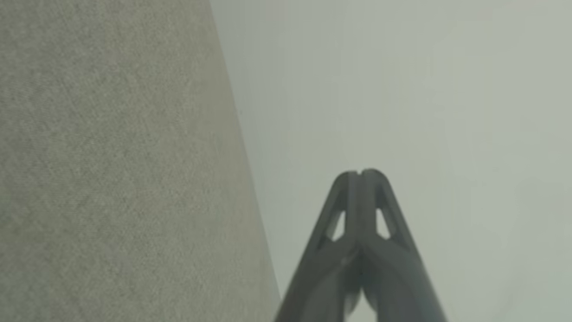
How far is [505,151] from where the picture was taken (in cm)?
64.8

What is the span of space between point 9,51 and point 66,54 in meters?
0.029

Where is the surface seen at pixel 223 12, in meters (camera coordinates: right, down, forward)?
(-0.085, -0.208, 0.612)

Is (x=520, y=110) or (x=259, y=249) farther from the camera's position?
(x=520, y=110)

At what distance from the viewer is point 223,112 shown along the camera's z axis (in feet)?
1.229

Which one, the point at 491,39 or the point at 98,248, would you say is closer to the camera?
the point at 98,248

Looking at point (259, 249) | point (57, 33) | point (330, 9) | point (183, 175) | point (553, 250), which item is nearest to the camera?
point (57, 33)

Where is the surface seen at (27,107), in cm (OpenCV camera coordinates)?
(-9.9, -2.1, 18.5)

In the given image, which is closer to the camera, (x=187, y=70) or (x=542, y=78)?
(x=187, y=70)

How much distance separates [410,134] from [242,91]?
0.904 feet

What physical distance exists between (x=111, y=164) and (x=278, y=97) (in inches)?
18.27

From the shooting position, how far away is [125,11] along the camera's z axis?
0.243 metres

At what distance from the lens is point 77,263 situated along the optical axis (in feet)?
0.700

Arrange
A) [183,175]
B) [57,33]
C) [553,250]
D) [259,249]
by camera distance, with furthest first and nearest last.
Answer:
1. [553,250]
2. [259,249]
3. [183,175]
4. [57,33]

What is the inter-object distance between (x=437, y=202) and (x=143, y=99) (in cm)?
60.1

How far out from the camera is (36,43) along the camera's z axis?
18.9 centimetres

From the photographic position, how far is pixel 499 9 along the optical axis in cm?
52.7

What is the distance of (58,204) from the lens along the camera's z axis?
0.202m

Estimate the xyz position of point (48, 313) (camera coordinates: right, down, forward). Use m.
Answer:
(-0.098, 0.064, 0.198)

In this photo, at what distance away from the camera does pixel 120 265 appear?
24.3cm

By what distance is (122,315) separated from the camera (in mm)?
244

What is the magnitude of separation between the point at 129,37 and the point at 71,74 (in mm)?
50

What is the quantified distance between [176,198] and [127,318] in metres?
0.078
